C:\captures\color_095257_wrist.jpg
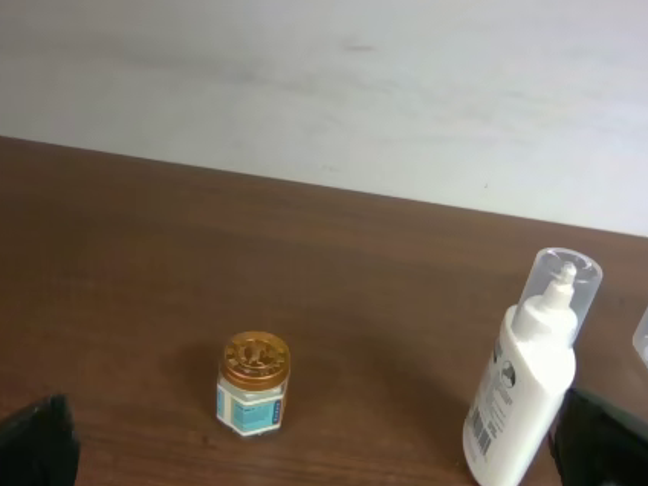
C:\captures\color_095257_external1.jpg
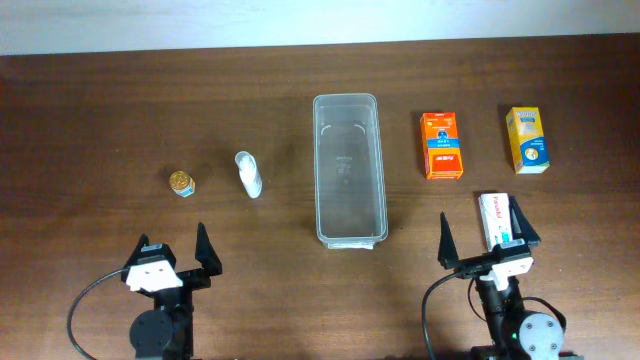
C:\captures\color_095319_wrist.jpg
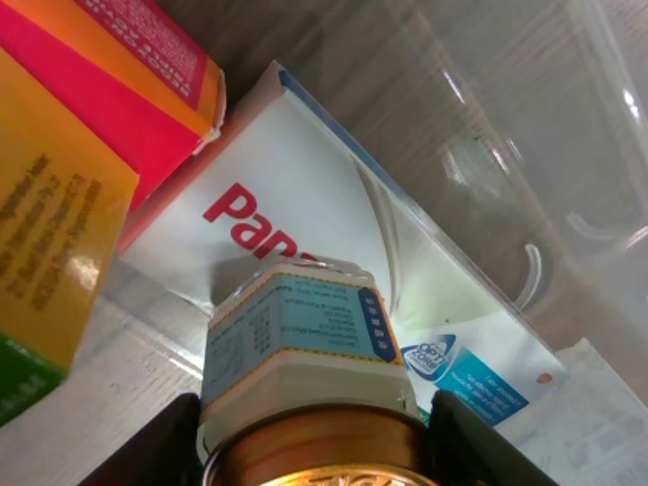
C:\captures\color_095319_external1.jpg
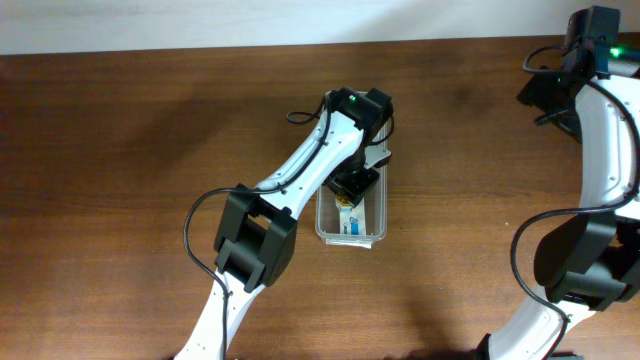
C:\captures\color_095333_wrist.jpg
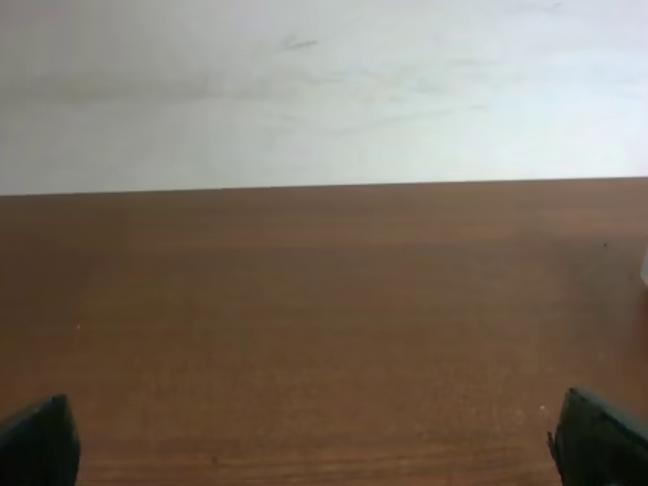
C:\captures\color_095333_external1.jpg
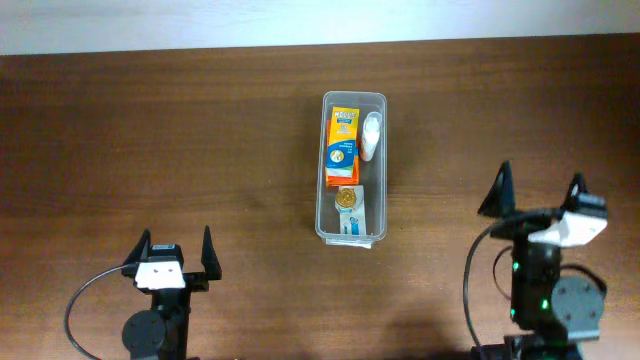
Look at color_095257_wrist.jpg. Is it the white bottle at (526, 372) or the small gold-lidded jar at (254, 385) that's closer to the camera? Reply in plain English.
That would be the white bottle.
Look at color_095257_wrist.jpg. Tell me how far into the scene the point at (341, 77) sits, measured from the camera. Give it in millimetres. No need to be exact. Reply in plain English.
Approximately 579 millimeters.
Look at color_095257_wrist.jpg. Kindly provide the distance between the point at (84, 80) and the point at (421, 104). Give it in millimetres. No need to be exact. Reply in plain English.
approx 419 millimeters
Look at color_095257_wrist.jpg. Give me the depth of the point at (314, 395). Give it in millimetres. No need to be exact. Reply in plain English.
The depth is 328 millimeters.
